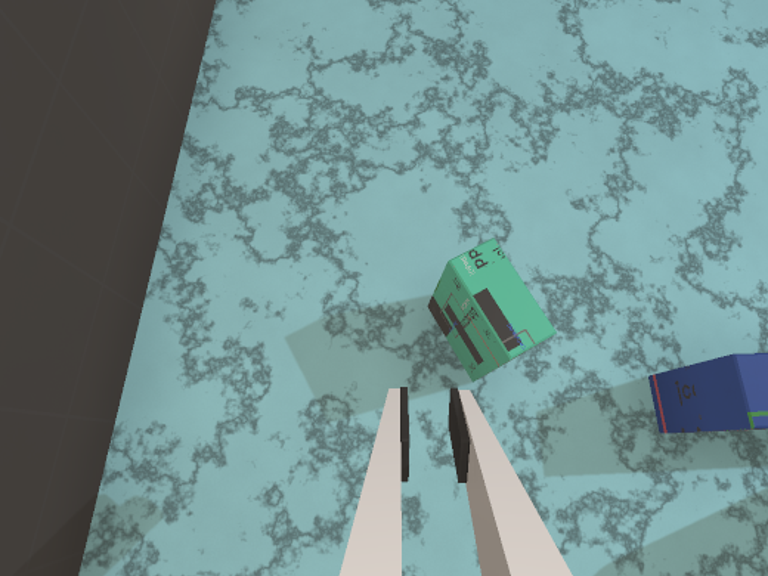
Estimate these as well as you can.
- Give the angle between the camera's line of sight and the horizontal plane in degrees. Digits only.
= 70
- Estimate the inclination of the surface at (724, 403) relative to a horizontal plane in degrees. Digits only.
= 90
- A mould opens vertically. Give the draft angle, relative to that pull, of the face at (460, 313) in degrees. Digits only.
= 0
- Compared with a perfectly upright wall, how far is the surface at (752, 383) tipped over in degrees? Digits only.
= 90
